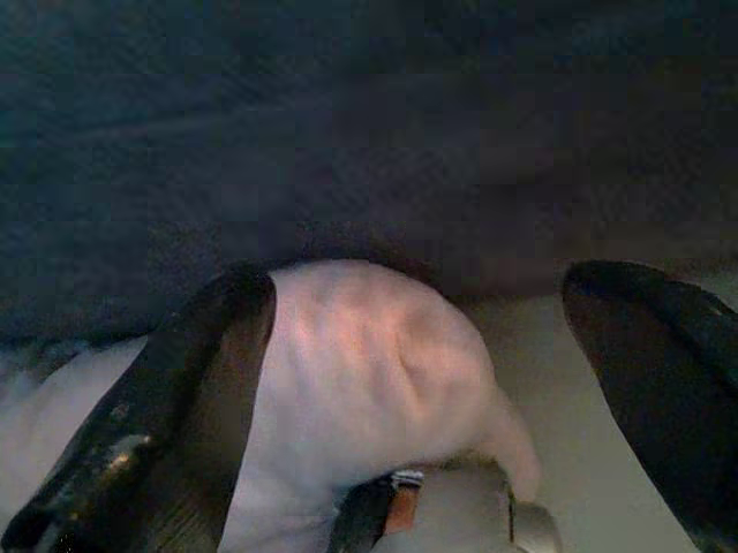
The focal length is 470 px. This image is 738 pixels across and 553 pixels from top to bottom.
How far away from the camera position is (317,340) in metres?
0.134

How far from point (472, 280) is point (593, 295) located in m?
0.078

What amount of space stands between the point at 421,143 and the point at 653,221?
0.084 m

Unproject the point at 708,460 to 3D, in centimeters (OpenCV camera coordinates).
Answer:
(4.7, 2.6, 6.3)

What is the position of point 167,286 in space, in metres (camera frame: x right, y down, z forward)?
(-0.073, 0.005, 0.168)

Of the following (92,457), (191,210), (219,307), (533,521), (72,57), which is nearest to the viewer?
(92,457)

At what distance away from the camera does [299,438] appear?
0.143 meters

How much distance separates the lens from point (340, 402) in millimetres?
138

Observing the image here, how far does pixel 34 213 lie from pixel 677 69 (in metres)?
0.167

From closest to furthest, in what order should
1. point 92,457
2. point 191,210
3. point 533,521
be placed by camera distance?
point 92,457 < point 191,210 < point 533,521

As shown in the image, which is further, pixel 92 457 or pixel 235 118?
pixel 235 118

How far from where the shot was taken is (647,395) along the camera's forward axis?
75 millimetres

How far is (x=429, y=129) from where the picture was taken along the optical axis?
10.9 cm

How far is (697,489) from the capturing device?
0.066 metres

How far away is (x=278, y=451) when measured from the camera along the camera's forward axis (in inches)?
5.78

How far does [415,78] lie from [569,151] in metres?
0.045

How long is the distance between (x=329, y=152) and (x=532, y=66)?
0.050 m

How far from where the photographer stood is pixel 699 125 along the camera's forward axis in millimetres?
108

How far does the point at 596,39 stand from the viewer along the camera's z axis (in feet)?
0.300

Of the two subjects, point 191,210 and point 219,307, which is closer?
point 219,307

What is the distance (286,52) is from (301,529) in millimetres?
166

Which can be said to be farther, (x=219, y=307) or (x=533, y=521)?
(x=533, y=521)

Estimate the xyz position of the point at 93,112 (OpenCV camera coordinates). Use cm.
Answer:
(-6.4, -3.7, 10.8)
